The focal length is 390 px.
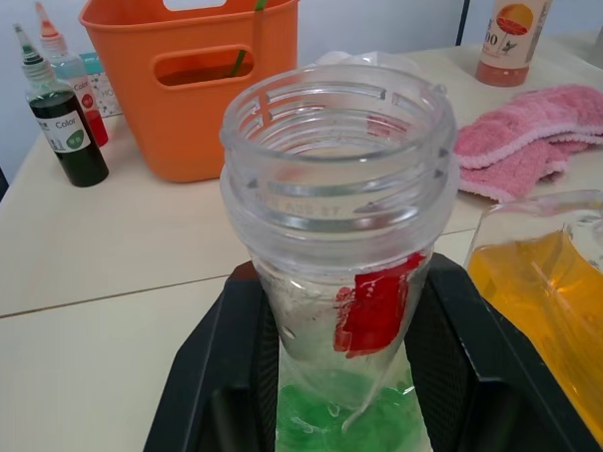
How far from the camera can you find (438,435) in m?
0.068

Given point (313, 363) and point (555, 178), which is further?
point (555, 178)

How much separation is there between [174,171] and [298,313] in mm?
318

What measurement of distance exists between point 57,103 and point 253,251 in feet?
1.161

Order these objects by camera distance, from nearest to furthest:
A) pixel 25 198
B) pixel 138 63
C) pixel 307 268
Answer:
1. pixel 307 268
2. pixel 138 63
3. pixel 25 198

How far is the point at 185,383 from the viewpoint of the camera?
59 millimetres

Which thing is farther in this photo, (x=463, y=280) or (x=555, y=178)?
(x=555, y=178)

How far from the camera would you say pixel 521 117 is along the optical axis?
356 millimetres

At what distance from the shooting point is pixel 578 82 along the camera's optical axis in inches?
20.03

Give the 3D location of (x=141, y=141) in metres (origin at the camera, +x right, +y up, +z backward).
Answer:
(-0.138, 0.073, -0.340)

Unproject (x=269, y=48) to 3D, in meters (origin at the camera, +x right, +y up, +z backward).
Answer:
(-0.025, 0.137, -0.304)

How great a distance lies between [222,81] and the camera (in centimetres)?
30.8

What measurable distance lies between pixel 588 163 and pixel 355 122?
15.41 inches

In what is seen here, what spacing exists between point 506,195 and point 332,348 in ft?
0.980

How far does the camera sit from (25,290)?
0.977 feet

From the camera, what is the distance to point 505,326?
63 mm

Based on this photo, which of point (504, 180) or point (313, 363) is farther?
point (504, 180)

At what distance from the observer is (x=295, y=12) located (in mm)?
307

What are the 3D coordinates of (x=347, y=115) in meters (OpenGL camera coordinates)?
(0.009, 0.021, -0.075)

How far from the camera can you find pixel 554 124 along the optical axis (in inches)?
14.07

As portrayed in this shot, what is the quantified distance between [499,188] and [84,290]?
1.098 feet

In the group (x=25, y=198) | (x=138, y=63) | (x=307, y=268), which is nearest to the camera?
(x=307, y=268)

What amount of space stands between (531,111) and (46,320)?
17.15 inches
